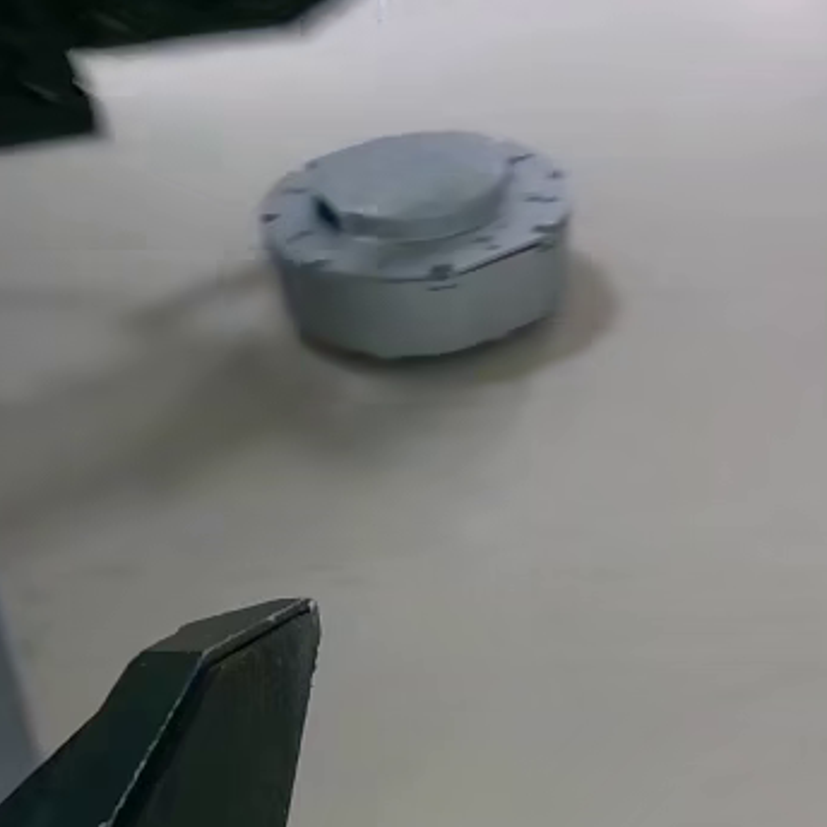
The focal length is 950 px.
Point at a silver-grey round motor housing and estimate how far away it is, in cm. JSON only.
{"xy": [417, 244], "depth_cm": 27.9}
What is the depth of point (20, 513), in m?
0.245
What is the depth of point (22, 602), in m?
0.221
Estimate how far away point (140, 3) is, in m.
0.205
